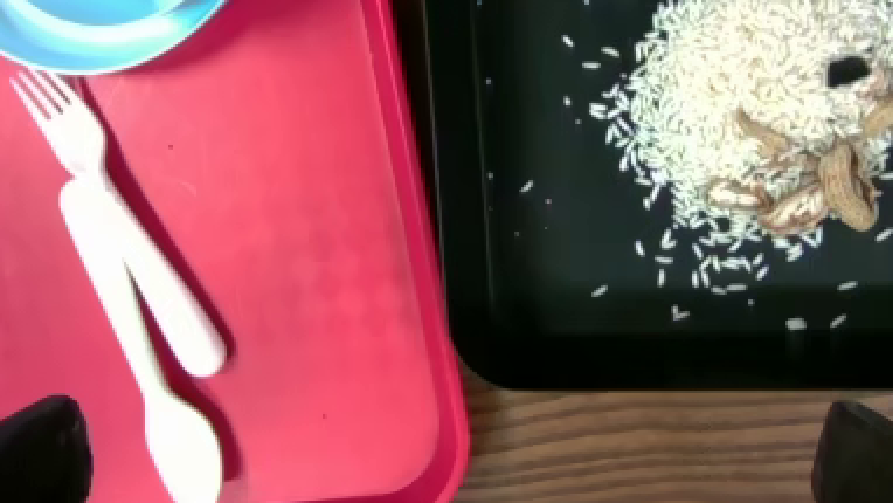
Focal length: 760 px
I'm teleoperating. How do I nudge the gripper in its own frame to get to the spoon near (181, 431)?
It's 12.0 cm to the left, 17.7 cm down and 18.0 cm forward.
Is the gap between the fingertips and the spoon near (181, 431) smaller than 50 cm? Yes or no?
yes
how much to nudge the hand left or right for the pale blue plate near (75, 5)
16.3 cm to the left, more or less.
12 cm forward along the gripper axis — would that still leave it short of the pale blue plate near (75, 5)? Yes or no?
yes
